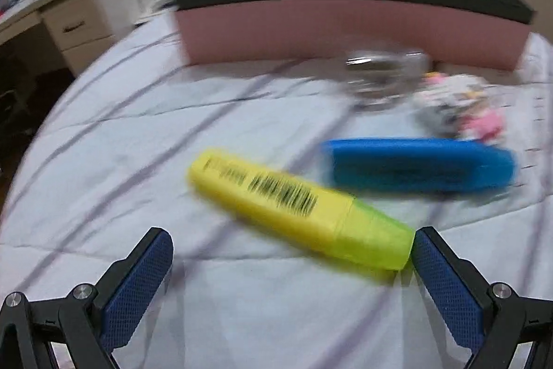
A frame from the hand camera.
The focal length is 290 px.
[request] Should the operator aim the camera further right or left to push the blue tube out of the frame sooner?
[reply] Left.
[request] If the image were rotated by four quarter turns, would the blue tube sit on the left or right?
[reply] Right.
